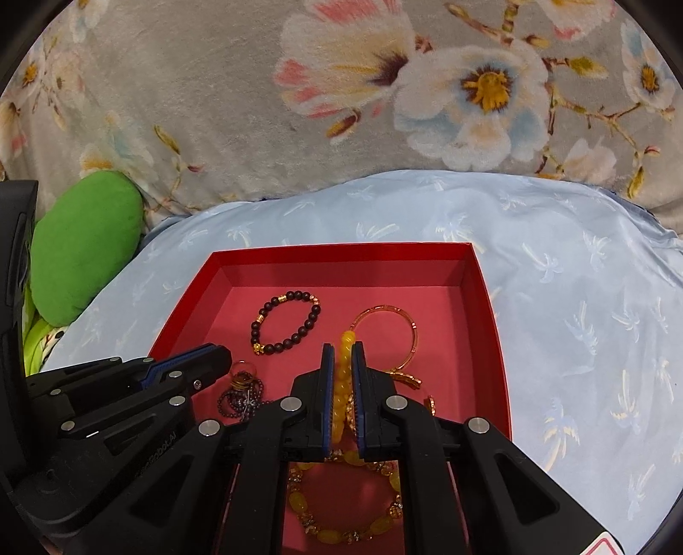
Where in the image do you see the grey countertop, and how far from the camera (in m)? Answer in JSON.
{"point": null, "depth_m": null}
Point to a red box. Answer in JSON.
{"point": [342, 250]}
